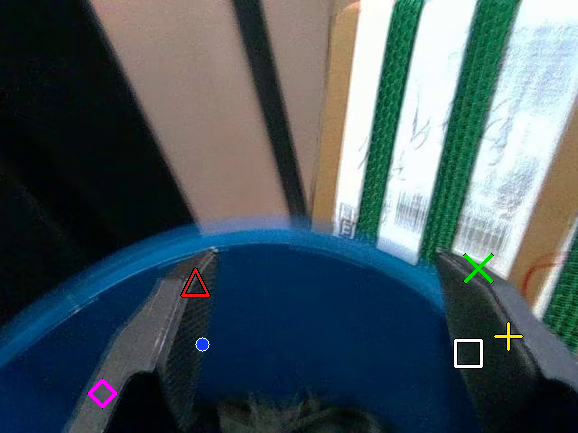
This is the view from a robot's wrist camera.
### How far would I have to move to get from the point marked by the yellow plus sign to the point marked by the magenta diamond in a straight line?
Around 0.078 metres, point to point.

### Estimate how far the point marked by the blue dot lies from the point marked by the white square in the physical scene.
0.066 metres

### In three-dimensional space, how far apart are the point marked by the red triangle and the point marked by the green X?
Best guess: 0.072 metres.

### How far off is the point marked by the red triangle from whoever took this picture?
Its depth is about 0.086 metres.

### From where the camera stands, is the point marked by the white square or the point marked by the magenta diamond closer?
I'd say the point marked by the magenta diamond.

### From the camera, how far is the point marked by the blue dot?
0.093 metres, roughly.

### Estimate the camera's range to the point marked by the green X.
Maybe 0.095 metres.

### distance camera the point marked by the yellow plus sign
It's about 0.074 metres away.

